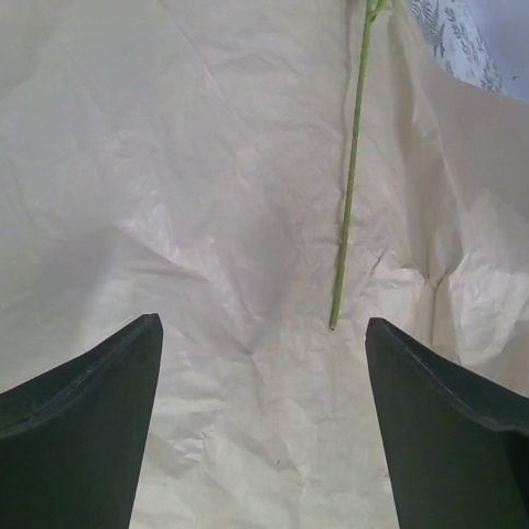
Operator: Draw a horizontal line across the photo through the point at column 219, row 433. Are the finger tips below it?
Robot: no
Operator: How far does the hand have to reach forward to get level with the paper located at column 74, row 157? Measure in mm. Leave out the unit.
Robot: 109
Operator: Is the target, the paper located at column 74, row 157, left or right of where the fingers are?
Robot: left
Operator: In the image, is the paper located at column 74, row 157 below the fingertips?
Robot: no
